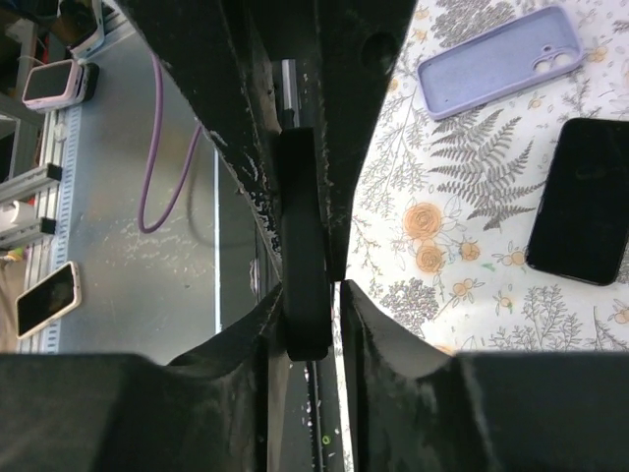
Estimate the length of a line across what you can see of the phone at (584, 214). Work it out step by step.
Actual size ~ 14.6 cm
Edge pixels: (568, 277), (610, 121)
Size in pixels = sqrt((610 - 568)**2 + (277 - 121)**2) = 162 px
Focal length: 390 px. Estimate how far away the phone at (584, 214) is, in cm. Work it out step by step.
Depth = focal length * actual size / size in pixels = 390 * 14.6 / 162 = 35.1 cm
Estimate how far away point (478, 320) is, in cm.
36.4
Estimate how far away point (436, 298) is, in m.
0.384
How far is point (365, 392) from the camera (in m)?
0.092
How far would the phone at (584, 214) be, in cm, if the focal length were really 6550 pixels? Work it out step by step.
Depth = focal length * actual size / size in pixels = 6550 * 14.6 / 162 = 590.3 cm
